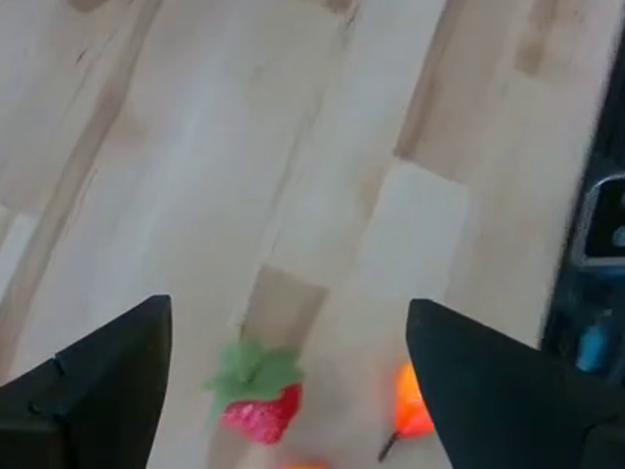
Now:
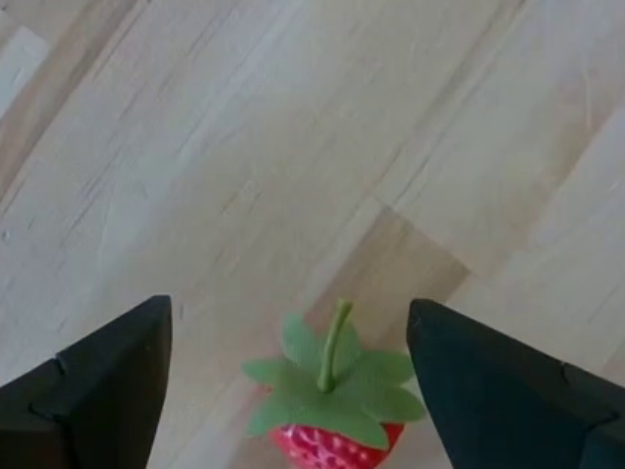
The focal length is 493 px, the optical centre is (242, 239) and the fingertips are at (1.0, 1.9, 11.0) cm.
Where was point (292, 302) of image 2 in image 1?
[221, 338]
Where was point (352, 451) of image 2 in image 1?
[268, 409]
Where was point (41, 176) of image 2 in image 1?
[45, 302]
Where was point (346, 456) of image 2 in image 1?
[266, 414]
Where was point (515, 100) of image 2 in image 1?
[326, 179]
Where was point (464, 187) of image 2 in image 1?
[309, 239]
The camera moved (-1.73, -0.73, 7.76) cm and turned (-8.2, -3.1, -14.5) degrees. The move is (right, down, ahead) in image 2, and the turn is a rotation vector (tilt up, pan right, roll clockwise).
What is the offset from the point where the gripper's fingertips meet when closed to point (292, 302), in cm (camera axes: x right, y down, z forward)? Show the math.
Match in image 1: (221, 338)
Lens distortion: small
With the camera's turn undone = (221, 338) rotated by (8.2, 3.1, 14.5) degrees = (233, 262)
Disparity in x = 233 - 292 = -59 px
Pixels from centre = 233 - 242 = -9 px
Depth = (focal length * move right - pixels from centre * move ahead) / disparity = (493 * (-1.73) - (-9) * 7.76) / (-59) = (-852.89 - (-69.84)) / (-59) = -783.05 / (-59) = 13.3 cm
Right of the camera = (x - centre x) * depth / focal length = (292 - 242) * 13.3 / 493 = 1.3 cm
Down from the camera = (y - centre y) * depth / focal length = (302 - 239) * 13.3 / 493 = 1.7 cm
Offset = (right, down, depth) - fingertips = (1.3, 1.7, 13.3) - (1.0, 1.9, 11.0) = (0.3, -0.2, 2.3) cm
Between the fingers? no
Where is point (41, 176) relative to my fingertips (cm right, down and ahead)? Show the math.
Match in image 1: (45, 302)
Lens distortion: small
With the camera's turn undone = (45, 302) rotated by (8.2, 3.1, 14.5) degrees = (75, 184)
Disparity in x = 75 - 41 = 34 px
Pixels from centre = 75 - 242 = -167 px
Depth = (focal length * move right - pixels from centre * move ahead) / disparity = (493 * (-1.73) - (-167) * 7.76) / 34 = (-852.89 - (-1295.92)) / 34 = 443.03 / 34 = 13.0 cm
Right of the camera = (x - centre x) * depth / focal length = (41 - 242) * 13.0 / 493 = -5.3 cm
Down from the camera = (y - centre y) * depth / focal length = (176 - 239) * 13.0 / 493 = -1.7 cm
Offset = (right, down, depth) - fingertips = (-5.3, -1.7, 13.0) - (1.0, 1.9, 11.0) = (-6.3, -3.6, 2.0) cm
Between the fingers? no
